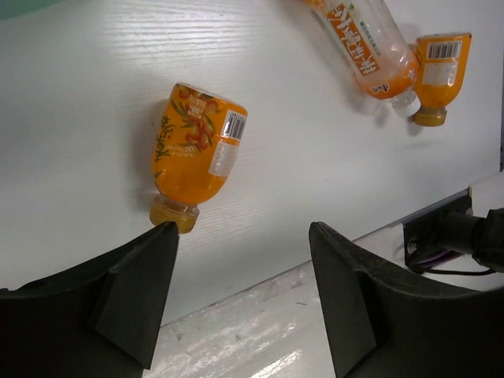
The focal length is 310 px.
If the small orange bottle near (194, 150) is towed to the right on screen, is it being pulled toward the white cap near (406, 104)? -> yes
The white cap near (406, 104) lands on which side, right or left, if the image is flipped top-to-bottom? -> right
